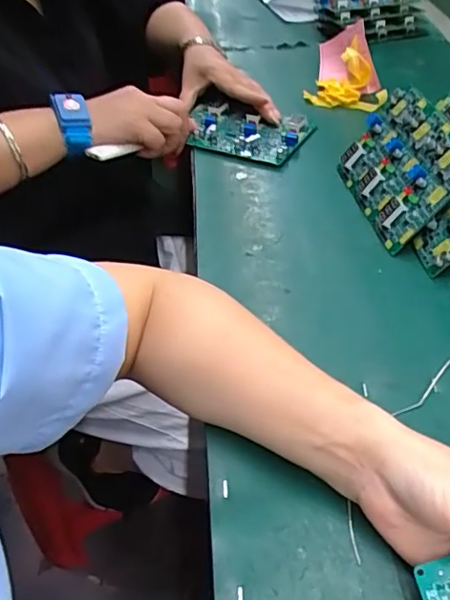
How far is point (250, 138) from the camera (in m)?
0.594
